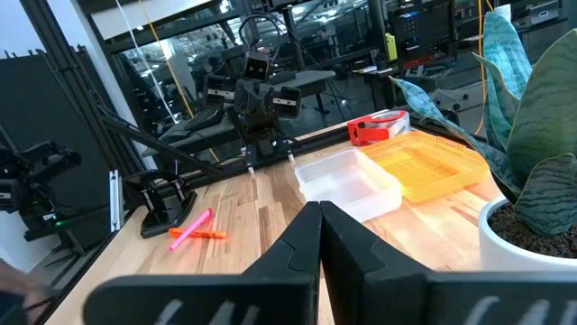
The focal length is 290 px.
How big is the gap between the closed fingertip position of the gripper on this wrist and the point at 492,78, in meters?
0.22

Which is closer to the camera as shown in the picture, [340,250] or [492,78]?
[340,250]

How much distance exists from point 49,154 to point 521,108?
923 millimetres

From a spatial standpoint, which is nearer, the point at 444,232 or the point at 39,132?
the point at 444,232

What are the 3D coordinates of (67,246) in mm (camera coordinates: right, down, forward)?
(-2035, 749, 2586)

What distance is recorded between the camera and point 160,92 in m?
3.57

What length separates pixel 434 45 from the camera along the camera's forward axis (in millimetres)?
2226

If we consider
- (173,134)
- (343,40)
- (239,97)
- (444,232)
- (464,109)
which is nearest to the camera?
(444,232)

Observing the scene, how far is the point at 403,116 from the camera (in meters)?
0.66

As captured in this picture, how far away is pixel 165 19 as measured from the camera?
3.35 meters

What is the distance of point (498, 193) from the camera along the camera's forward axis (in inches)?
15.25

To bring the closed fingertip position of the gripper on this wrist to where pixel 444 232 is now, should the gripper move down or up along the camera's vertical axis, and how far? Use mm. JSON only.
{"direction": "down", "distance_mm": 66}

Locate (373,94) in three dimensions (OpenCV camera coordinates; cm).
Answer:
(74.9, -63.9, 274.3)

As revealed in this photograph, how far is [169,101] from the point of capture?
3.62 m

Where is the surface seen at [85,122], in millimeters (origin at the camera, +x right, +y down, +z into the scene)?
(-478, -91, 661)

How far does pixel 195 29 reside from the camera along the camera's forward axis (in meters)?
3.45

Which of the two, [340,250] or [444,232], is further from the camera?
[444,232]

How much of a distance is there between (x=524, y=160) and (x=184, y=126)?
1186mm

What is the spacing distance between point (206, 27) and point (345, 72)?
176.1 cm

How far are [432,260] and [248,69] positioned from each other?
0.47 m

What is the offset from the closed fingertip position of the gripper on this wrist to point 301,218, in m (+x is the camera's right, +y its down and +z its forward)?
(-0.008, -0.002, -0.020)

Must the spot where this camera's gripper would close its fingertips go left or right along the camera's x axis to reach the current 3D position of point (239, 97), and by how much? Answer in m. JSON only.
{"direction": "left", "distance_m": 0.117}

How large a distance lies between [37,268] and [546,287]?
3432 millimetres

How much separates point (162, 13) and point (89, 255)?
11.464ft

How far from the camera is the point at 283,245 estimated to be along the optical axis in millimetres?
70

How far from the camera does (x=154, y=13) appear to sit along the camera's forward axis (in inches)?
129.91

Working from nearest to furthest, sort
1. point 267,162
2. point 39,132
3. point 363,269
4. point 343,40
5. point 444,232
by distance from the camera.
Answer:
point 363,269 → point 444,232 → point 267,162 → point 39,132 → point 343,40
